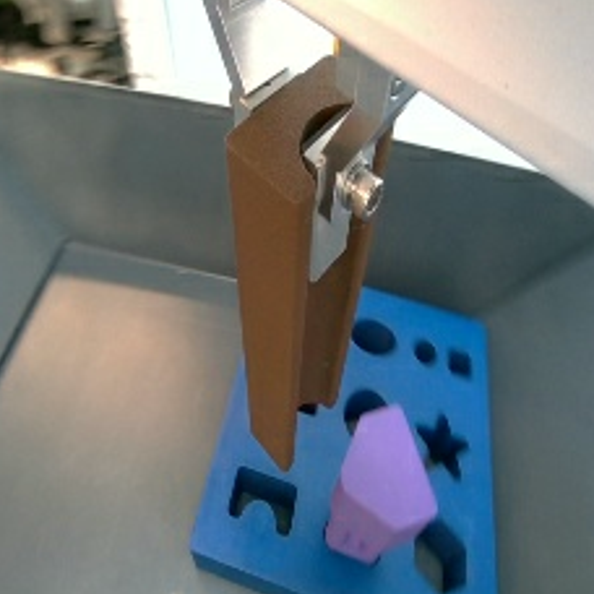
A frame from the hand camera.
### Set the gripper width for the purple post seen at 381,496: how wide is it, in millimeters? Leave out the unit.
56

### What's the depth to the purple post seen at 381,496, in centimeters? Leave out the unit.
22.9

